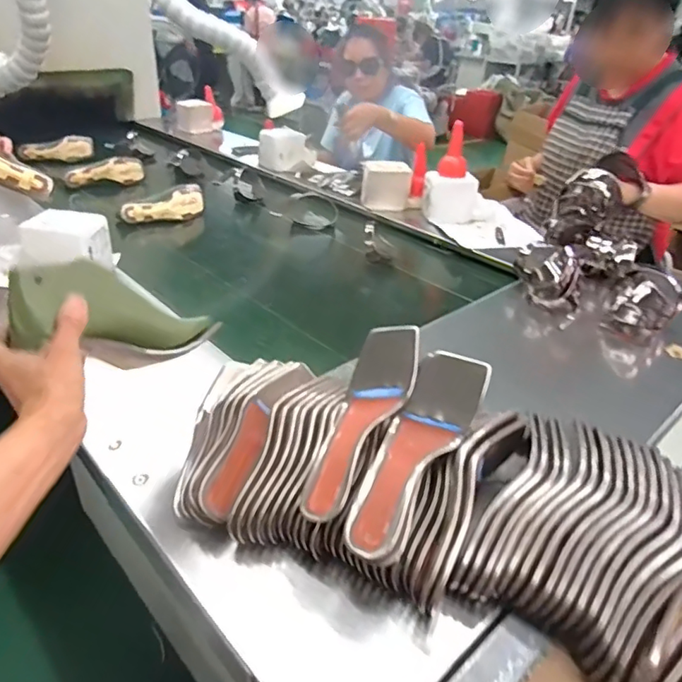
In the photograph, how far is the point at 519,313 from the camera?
1.091m

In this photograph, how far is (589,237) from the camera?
43.22 inches

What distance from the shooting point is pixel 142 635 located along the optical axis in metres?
1.233

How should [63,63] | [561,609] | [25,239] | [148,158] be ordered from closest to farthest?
[561,609], [25,239], [148,158], [63,63]

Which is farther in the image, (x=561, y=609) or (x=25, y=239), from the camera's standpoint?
(x=25, y=239)

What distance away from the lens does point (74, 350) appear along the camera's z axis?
45.9 centimetres

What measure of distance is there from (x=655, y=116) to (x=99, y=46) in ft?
6.463

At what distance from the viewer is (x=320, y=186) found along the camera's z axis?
161.0 centimetres

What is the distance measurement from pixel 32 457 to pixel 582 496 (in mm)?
494

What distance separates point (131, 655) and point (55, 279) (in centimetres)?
106.0

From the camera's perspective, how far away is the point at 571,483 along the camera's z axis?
550 millimetres

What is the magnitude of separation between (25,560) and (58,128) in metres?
1.677

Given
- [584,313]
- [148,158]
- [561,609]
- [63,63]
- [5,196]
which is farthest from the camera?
[63,63]

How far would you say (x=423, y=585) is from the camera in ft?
1.592

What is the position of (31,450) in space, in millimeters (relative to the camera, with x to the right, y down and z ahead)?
(-226, 80, 397)

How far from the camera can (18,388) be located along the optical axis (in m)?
0.432

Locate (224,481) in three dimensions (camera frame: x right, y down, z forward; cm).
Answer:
(-12.1, 14.7, 56.5)

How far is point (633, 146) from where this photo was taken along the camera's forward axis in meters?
1.263

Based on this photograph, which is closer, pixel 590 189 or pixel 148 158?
pixel 590 189

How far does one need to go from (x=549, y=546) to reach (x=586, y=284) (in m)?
0.781

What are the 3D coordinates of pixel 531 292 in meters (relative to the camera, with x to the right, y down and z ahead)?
(0.371, -0.094, 1.056)

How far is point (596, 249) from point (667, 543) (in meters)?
0.742

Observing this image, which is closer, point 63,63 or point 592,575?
point 592,575
